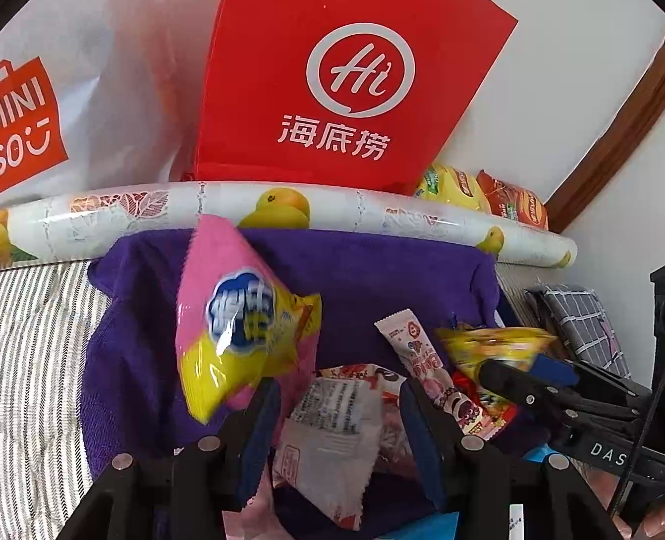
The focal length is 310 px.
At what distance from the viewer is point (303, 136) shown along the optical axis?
23.4 centimetres

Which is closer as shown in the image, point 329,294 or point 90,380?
point 90,380

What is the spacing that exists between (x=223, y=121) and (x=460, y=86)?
0.199m

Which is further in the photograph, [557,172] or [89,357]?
[557,172]

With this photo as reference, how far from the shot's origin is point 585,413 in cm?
9.5

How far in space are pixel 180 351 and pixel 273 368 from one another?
0.156ft

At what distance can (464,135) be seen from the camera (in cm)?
39.3

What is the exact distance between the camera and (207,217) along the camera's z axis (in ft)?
0.544

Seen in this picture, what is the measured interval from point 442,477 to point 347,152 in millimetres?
251

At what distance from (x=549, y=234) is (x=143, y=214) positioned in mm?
510

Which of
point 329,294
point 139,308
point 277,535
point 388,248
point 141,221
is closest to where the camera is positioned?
point 277,535

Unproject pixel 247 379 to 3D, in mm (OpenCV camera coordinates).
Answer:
(-39, 48, 126)

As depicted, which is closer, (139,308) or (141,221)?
(139,308)

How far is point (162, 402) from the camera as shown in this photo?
139mm

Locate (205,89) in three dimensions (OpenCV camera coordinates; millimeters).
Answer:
(-91, -134, 180)

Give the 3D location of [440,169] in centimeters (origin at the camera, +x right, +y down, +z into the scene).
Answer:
(13.8, -13.4, 36.3)

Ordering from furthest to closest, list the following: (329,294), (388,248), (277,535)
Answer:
1. (388,248)
2. (329,294)
3. (277,535)

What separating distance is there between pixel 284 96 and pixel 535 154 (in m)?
0.482

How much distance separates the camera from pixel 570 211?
1.720 ft

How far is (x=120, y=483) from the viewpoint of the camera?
0.157ft

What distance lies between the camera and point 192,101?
0.223m

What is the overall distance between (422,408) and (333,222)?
0.562ft

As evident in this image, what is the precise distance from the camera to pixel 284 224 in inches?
8.65
